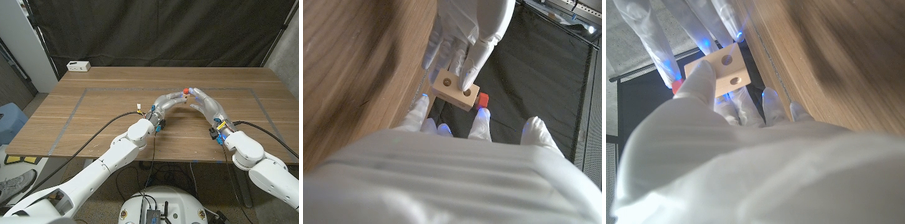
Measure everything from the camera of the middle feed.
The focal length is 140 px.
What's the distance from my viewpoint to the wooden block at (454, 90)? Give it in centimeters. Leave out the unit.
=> 19.1
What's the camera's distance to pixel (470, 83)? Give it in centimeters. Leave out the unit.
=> 18.5
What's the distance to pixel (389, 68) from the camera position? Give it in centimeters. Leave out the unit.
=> 27.7
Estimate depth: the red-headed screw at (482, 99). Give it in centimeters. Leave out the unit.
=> 19.4
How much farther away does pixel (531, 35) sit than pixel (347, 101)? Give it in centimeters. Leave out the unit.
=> 66.0
